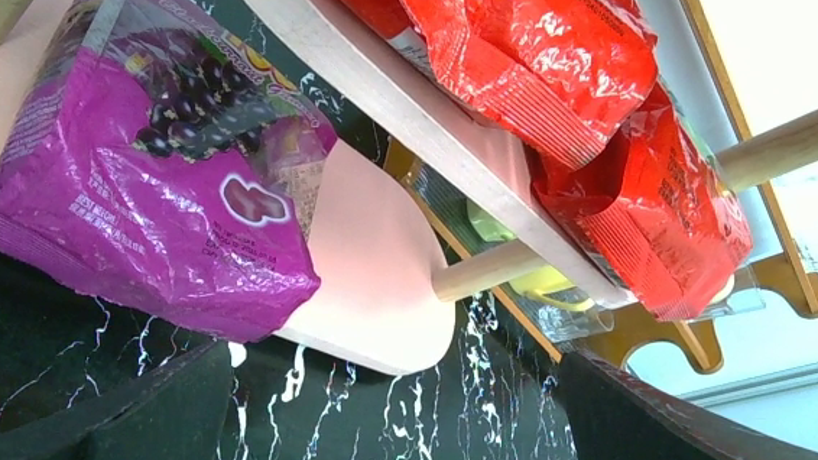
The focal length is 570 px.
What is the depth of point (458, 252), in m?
0.581
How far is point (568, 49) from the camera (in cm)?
17.3
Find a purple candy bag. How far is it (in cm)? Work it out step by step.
Location: (161, 152)
Edges: (32, 90), (309, 228)
Apparent size = √((309 − 32)² + (228 − 90)²) = 309 px
Physical size ≈ 13.0 cm
Distance from the camera = focal length × physical size ÷ apparent size = 570 × 13.0 ÷ 309 = 24.0 cm
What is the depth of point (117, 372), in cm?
27.4
